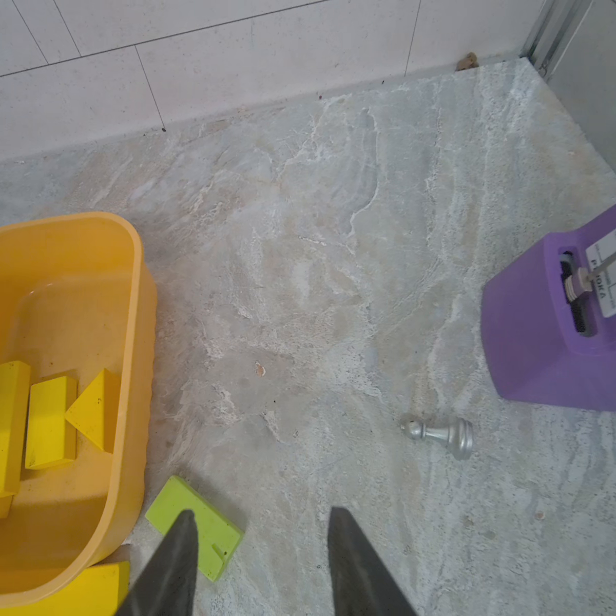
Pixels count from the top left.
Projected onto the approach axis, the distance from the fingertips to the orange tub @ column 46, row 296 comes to 242 mm.
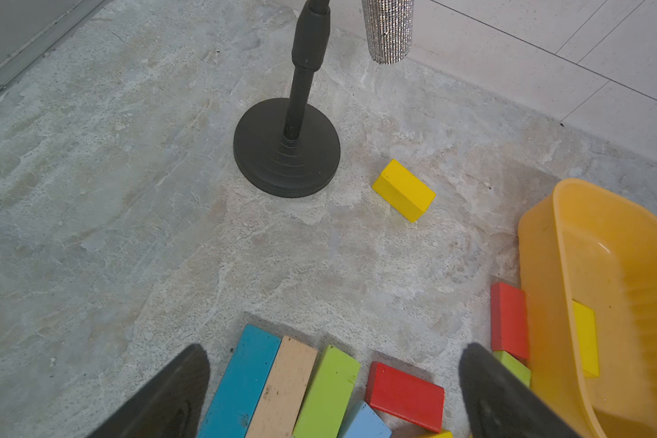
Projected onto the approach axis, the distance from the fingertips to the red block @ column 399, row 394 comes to 72 mm.
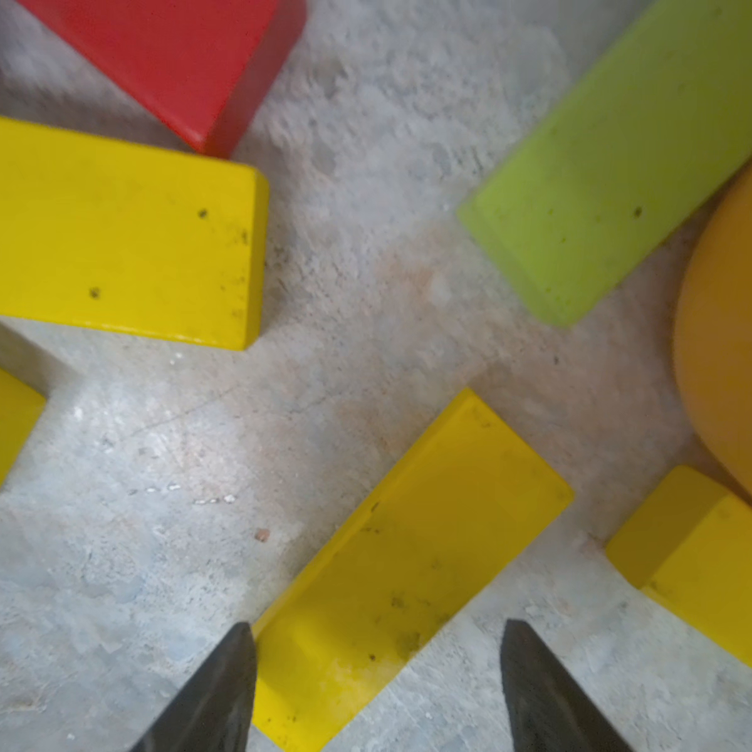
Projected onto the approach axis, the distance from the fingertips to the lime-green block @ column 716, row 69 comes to 23 mm.
